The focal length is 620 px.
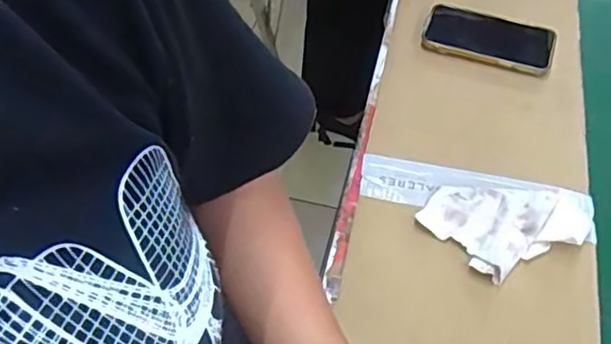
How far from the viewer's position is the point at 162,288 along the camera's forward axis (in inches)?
10.28

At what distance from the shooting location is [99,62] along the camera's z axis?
0.233m

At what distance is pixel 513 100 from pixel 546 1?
18.6 cm

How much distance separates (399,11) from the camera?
32.60 inches

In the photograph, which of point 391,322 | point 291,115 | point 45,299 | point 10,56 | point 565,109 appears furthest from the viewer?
point 565,109

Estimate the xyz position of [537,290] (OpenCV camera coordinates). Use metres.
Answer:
(0.225, 0.115, 0.601)

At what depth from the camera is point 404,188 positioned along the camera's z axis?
2.203 feet

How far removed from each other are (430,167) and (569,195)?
148mm

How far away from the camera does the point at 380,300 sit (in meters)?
0.599

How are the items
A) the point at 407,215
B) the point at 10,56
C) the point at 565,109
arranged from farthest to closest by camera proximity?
the point at 565,109 → the point at 407,215 → the point at 10,56

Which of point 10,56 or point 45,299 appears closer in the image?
point 10,56

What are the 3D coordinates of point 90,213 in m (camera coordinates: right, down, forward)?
(-0.082, 0.016, 0.240)

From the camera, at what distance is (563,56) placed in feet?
2.524

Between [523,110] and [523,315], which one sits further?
[523,110]

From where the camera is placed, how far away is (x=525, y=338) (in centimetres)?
57.6

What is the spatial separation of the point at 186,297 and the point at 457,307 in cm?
38.3

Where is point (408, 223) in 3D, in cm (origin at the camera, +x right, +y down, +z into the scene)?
(10.7, 5.3, 64.3)

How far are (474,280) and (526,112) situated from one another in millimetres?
244

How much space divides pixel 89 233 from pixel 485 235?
47.0 centimetres

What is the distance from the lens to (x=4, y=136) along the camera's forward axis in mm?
208

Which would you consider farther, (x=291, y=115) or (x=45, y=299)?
(x=291, y=115)

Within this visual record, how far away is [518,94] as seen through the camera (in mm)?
748

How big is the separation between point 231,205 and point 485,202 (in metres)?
0.339
